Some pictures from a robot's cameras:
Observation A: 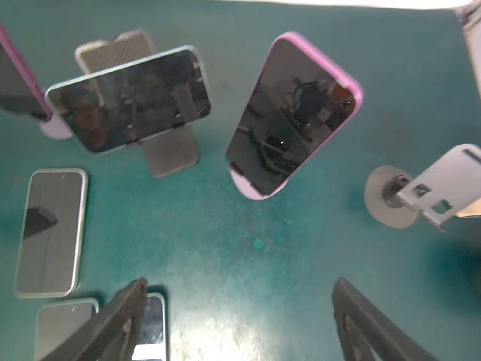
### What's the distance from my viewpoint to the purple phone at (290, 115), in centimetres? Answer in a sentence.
It's roughly 15.9 cm from the lens.

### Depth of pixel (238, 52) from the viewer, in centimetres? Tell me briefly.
Close to 32.9 cm.

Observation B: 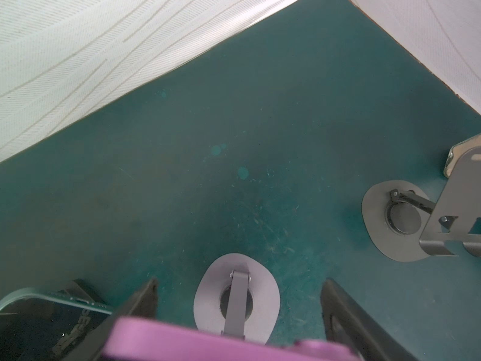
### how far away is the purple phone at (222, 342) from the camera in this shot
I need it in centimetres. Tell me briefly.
Somewhere near 4.7 cm.

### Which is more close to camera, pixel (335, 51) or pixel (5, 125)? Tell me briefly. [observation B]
Should be pixel (5, 125).

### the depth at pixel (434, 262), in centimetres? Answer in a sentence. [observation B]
It's about 21.8 cm away.

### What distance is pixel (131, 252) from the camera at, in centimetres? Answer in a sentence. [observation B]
The camera is 22.2 cm from pixel (131, 252).

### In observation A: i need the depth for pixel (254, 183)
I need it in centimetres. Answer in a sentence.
The camera is 24.0 cm from pixel (254, 183).

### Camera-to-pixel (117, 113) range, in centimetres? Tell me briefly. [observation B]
Maybe 27.0 cm.

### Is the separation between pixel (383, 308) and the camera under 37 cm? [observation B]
Yes

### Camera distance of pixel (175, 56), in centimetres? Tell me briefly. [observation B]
Approximately 28.7 cm.

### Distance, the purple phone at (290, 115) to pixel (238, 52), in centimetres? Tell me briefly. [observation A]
roughly 23.1 cm

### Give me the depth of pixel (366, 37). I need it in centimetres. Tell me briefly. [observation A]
About 34.6 cm from the camera.

